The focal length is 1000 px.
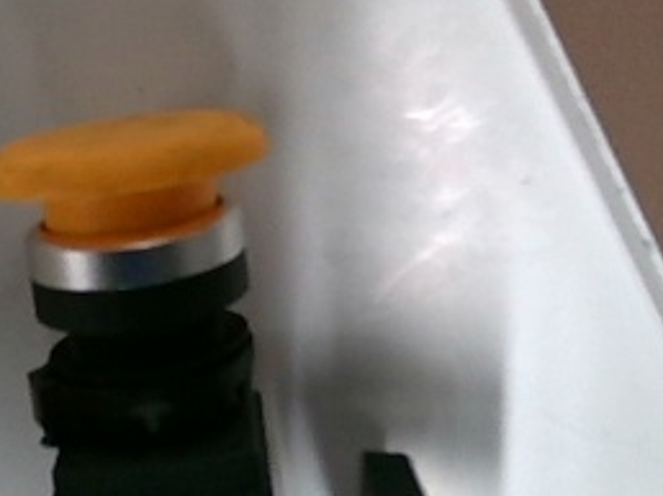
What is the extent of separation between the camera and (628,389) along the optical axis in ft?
0.55

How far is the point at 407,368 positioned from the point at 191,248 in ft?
0.17

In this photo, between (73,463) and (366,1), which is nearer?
(73,463)

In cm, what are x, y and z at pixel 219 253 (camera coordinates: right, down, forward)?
(-1.5, 0.1, 13.2)

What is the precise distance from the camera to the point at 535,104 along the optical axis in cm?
16.0

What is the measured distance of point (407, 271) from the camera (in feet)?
0.53

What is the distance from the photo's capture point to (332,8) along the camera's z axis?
15.2cm

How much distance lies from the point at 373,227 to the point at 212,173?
0.122ft

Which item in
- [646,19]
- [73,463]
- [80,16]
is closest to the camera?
[73,463]

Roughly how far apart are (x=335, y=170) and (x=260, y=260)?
19 mm

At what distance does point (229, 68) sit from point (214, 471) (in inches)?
2.41

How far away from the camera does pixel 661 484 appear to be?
0.17 meters

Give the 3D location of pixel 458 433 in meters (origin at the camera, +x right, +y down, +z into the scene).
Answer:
(0.020, 0.029, 0.168)

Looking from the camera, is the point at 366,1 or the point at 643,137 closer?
the point at 366,1

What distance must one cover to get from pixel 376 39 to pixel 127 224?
5.2 centimetres

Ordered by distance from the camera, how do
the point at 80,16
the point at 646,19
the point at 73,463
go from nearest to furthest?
1. the point at 73,463
2. the point at 80,16
3. the point at 646,19

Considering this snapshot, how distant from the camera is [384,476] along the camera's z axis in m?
0.15

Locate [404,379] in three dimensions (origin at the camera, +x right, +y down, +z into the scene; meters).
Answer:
(0.011, 0.021, 0.165)

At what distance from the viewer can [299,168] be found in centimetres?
15.6

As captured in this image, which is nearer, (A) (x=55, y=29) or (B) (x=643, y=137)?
(A) (x=55, y=29)

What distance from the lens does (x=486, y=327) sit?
0.540 feet

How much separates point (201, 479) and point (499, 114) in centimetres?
7.2

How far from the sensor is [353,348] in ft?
0.54
